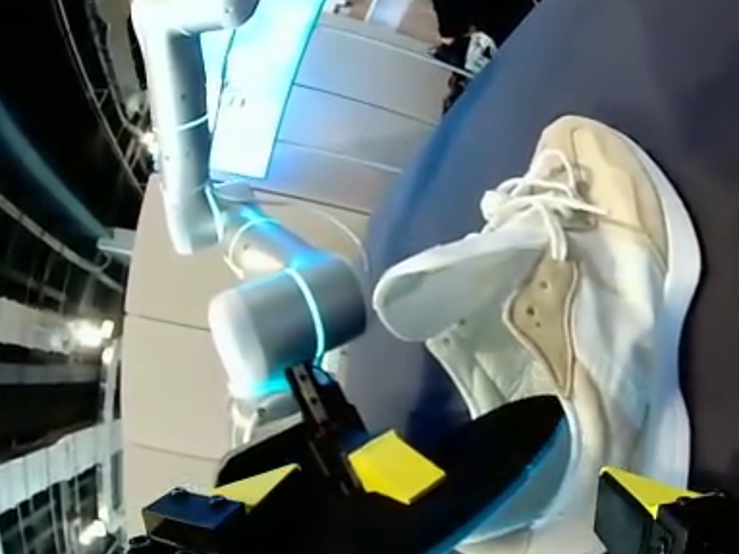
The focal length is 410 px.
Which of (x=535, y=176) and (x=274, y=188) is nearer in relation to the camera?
(x=535, y=176)

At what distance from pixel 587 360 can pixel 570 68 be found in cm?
33.2

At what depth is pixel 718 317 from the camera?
153mm

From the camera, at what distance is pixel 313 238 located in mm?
2291

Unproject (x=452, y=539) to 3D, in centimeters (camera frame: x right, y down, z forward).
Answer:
(2.2, 8.0, 10.4)

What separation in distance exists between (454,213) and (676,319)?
0.399 metres

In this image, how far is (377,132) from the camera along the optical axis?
256.1 cm

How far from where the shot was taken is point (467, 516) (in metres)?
0.110

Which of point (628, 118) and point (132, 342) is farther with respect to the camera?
point (132, 342)

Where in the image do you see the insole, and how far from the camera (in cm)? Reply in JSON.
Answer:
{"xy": [438, 531], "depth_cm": 10.8}

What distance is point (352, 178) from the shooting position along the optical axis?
2.407m

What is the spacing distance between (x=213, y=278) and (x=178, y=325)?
0.333 meters

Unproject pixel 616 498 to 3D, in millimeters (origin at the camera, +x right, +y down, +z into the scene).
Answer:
(54, 50, 69)

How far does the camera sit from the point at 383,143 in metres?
2.562

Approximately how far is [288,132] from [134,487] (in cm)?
238.6

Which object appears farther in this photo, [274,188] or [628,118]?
[274,188]

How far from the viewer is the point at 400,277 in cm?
16.9

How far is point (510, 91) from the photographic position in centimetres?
46.1
